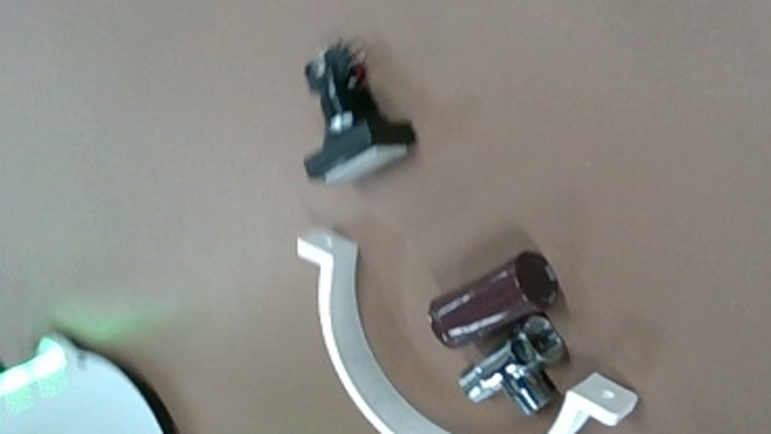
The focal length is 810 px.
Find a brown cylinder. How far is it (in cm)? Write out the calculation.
Location: (495, 302)
Endpoints: (436, 334), (554, 271)
Apparent span = √((554 - 436)² + (334 - 271)²) = 134 px
Physical span ≈ 6.6 cm
Distance from the camera = focal length × physical span / apparent span = 810 × 6.6 / 134 = 39.9 cm
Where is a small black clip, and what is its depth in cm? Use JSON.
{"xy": [353, 133], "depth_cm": 39.2}
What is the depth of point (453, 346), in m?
0.40
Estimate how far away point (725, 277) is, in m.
0.35
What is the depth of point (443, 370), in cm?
44.5
